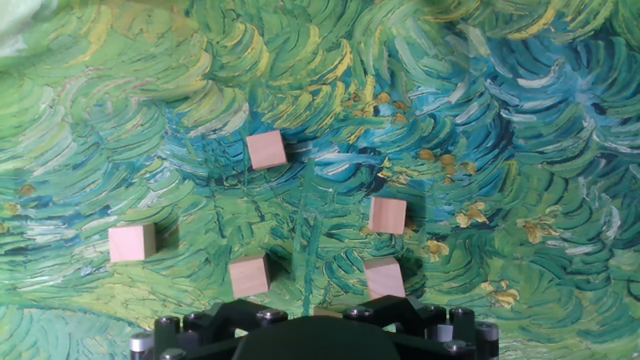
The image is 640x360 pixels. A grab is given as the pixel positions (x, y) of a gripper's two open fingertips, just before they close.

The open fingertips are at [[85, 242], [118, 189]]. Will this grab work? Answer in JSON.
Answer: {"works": false, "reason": "misses"}

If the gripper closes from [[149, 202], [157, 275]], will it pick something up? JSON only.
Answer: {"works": true}

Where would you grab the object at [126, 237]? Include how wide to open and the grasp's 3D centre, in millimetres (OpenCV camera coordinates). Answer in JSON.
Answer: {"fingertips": [[108, 241], [166, 238]], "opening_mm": 53, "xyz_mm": [-169, 59, 413]}

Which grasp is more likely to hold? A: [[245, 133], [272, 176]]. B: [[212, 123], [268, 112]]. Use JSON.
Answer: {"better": "A", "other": "misses"}

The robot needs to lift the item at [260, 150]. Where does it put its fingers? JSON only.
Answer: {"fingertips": [[241, 156], [296, 145]]}

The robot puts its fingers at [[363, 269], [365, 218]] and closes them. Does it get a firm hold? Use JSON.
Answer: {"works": false, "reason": "finger_hits_object"}

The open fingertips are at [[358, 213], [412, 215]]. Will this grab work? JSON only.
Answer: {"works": true}

